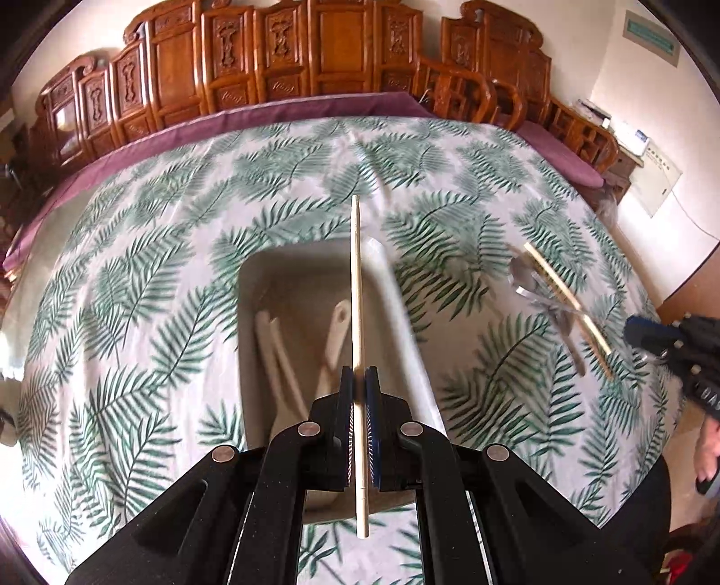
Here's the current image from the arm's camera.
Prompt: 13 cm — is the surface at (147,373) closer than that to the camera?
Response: No

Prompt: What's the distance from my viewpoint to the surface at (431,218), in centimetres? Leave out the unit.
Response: 33.9

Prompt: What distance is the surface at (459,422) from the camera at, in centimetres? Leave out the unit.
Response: 21.1

